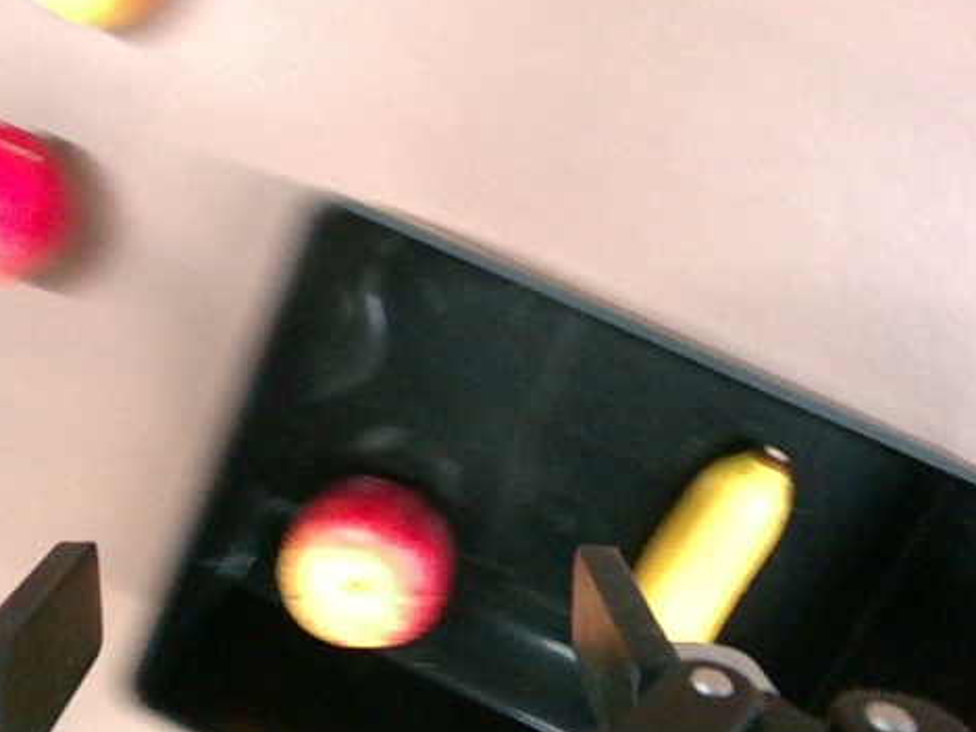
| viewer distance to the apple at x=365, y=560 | 35.5 cm |
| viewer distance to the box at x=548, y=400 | 39.3 cm |
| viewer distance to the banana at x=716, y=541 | 35.2 cm |
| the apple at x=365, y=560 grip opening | 8.0 cm |
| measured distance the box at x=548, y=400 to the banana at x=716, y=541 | 9.6 cm |
